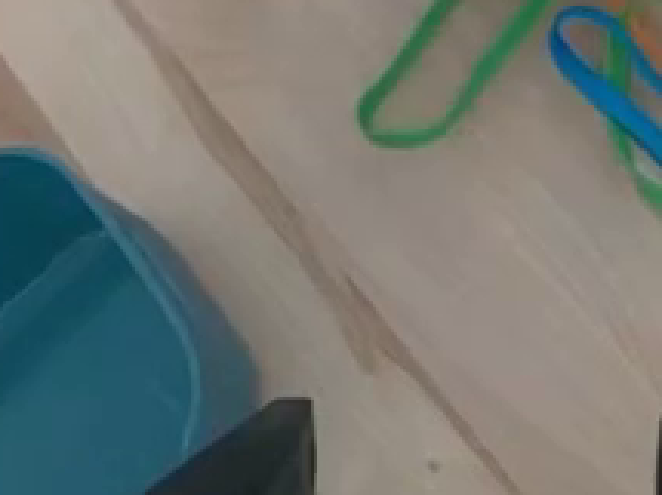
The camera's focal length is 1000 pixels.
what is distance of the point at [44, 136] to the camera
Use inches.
approximately 13 inches

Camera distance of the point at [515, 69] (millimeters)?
approximately 288 millimeters

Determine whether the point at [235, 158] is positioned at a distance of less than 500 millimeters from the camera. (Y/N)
Y

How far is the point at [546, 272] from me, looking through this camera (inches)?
approximately 11 inches

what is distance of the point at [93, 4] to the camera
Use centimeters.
approximately 34 centimeters

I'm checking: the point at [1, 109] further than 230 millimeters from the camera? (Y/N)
Y

